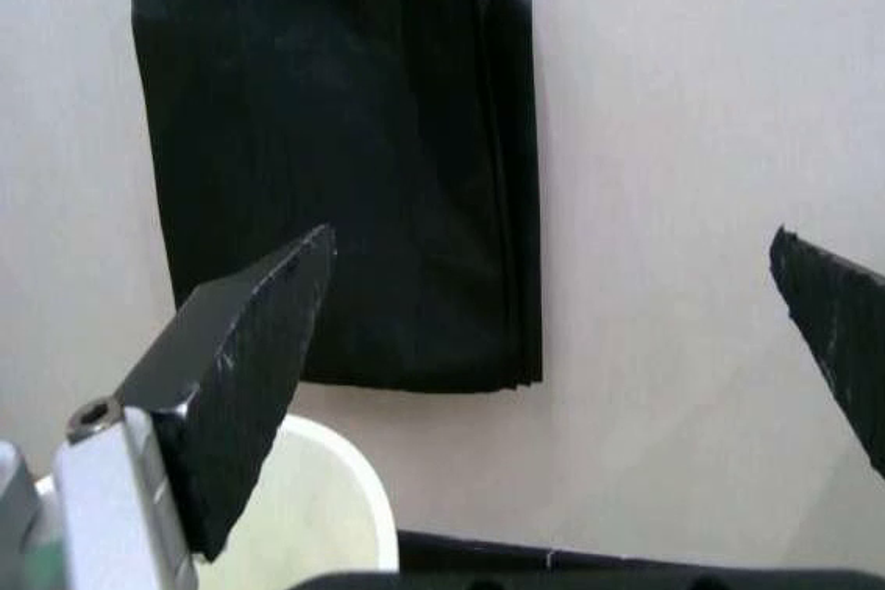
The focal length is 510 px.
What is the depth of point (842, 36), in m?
0.410
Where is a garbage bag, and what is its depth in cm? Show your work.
Position in the image: (331, 17)
Edges: (151, 131), (534, 117)
Apparent size = √((534 - 151)² + (131 - 117)²) = 383 px
True size ≈ 31.8 cm
Depth = focal length × true size / apparent size = 510 × 31.8 / 383 = 42.3 cm
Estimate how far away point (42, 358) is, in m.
0.591
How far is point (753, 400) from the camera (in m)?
0.486
